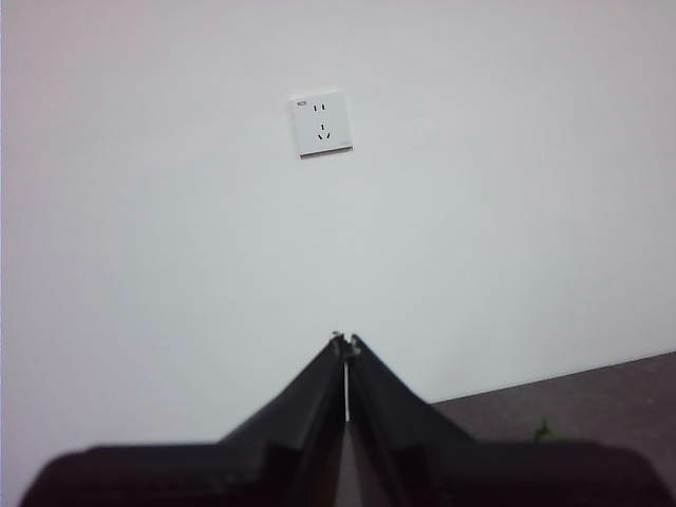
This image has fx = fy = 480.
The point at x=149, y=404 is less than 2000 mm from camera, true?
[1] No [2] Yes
2
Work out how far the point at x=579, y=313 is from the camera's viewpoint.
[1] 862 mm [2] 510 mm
1
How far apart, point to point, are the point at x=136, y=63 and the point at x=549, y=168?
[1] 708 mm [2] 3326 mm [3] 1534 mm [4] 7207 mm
1
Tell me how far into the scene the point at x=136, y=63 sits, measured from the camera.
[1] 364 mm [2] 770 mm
2
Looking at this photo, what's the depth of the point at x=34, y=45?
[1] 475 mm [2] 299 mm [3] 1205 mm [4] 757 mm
4
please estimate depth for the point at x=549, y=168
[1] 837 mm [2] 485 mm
1
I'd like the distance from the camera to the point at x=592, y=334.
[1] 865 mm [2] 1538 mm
1
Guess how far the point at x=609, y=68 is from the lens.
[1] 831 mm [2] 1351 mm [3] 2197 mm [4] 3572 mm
1
